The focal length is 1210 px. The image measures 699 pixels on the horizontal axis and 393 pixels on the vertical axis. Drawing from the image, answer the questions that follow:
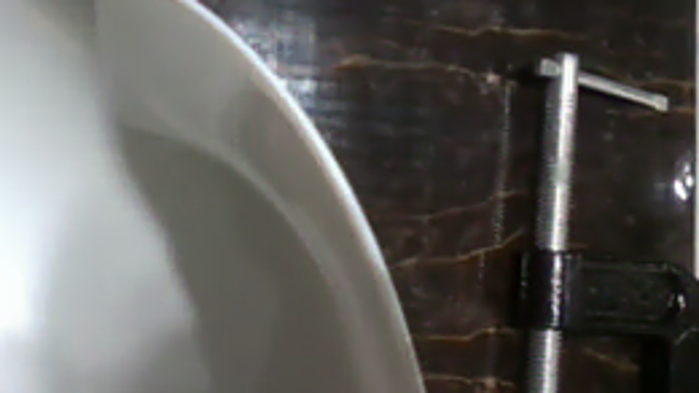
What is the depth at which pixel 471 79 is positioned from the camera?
0.60 m

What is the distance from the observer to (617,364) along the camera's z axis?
25.46 inches

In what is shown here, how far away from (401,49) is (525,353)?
161mm

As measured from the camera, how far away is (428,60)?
0.59 m

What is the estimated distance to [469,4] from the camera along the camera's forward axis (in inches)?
23.72

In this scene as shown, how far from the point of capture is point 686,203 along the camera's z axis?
2.246ft

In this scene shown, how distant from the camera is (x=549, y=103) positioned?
610mm

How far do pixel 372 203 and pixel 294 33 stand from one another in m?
0.09

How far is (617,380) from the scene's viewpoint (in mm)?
647

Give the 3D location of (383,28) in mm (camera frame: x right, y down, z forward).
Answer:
(15, -78, 572)

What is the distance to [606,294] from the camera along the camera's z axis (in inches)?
24.34

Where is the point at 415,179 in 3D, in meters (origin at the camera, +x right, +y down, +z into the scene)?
(0.031, -0.008, 0.580)

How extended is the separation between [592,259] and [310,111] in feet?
0.54

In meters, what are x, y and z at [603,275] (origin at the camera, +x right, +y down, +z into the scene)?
(0.124, 0.039, 0.619)

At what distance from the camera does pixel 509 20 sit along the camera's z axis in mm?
617
